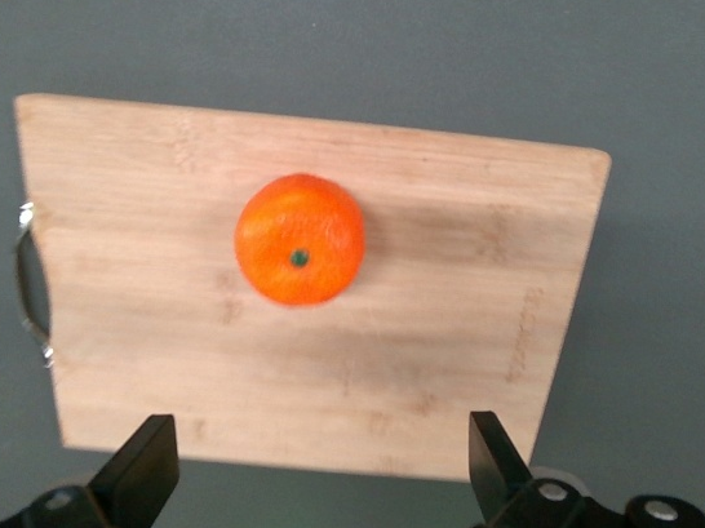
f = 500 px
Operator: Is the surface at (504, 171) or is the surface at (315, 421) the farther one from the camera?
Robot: The surface at (315, 421).
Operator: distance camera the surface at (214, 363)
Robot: 32.8 cm.
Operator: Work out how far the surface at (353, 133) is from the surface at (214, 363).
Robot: 17.2 cm.
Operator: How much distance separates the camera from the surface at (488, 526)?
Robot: 8.9 cm.
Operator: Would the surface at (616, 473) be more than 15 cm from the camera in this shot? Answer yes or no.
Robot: Yes.
